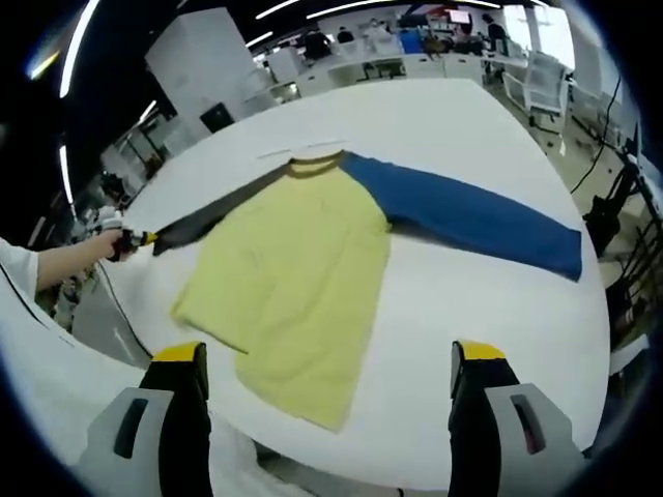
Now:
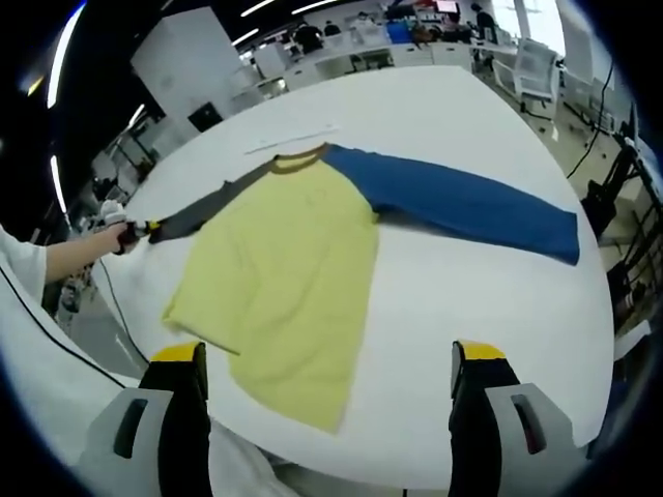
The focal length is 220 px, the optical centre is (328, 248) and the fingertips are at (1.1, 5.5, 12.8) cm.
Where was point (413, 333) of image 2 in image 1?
[419, 339]
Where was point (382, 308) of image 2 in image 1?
[390, 314]
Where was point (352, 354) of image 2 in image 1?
[358, 357]
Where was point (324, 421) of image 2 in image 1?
[327, 420]
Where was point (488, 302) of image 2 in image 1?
[492, 313]
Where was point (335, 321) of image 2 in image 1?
[343, 324]
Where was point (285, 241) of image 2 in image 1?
[298, 245]
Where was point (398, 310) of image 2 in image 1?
[405, 316]
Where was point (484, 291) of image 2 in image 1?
[488, 302]
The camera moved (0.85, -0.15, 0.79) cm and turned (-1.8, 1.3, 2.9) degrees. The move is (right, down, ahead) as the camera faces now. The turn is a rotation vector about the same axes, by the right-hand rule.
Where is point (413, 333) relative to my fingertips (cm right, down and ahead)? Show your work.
In image 1: (419, 339)
Lens distortion: too large to triangulate
Estimated depth ≈ 18.2 cm
Right of the camera ≈ 7.9 cm
Down from the camera ≈ 7.9 cm
Offset = (right, down, depth) − fingertips = (7.9, 7.9, 18.2) − (1.1, 5.5, 12.8) = (6.8, 2.4, 5.4) cm
Would closing now pinch that exact spot? no
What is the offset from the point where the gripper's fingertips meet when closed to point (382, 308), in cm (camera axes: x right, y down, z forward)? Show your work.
In image 1: (390, 314)
Lens distortion: small
Corrected for the turn = (390, 314) rotated by (1.8, -1.3, -2.9) degrees = (387, 303)
Shift in x = 387 − 382 = 5 px, too small to triangulate
Estimated depth ≈ 20.8 cm
Right of the camera ≈ 5.4 cm
Down from the camera ≈ 5.9 cm
Offset = (right, down, depth) − fingertips = (5.4, 5.9, 20.8) − (1.1, 5.5, 12.8) = (4.3, 0.4, 8.0) cm
Would closing now pinch that exact spot? no
